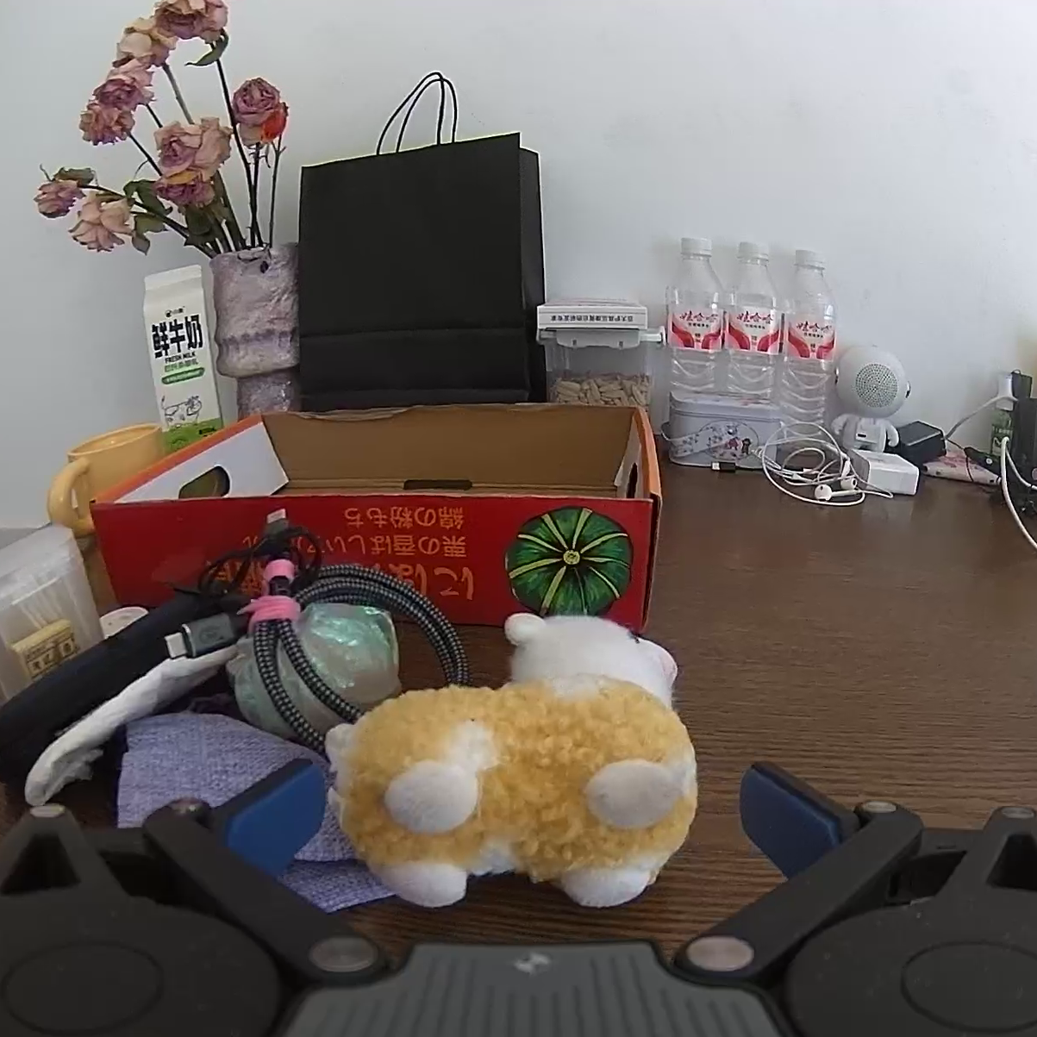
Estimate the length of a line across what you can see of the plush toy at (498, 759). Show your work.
True size ≈ 9.9 cm
Opposite edges: (331, 759), (694, 761)
Size in pixels = √((694 − 331)² + (761 − 759)²) = 363 px
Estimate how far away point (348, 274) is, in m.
0.579
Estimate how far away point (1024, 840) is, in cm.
6.7
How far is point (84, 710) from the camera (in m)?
0.199
